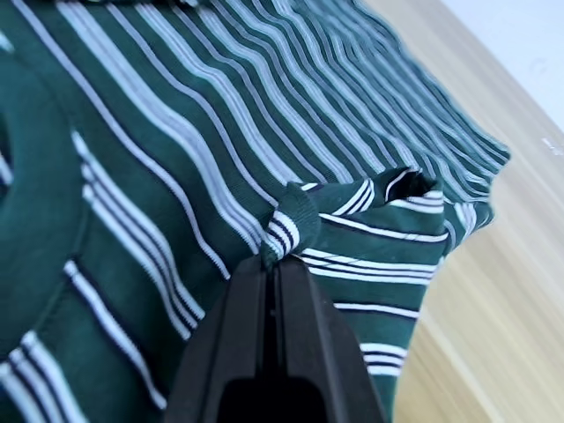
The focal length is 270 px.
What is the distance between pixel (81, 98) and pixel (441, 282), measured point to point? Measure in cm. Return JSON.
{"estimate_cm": 22.3}
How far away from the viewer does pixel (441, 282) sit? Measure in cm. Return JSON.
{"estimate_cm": 18.2}
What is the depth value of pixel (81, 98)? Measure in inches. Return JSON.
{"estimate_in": 4.3}
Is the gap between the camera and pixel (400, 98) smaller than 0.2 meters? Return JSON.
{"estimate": false}
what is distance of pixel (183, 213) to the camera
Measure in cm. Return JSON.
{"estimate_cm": 10.4}
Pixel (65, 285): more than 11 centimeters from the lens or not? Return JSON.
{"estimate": false}
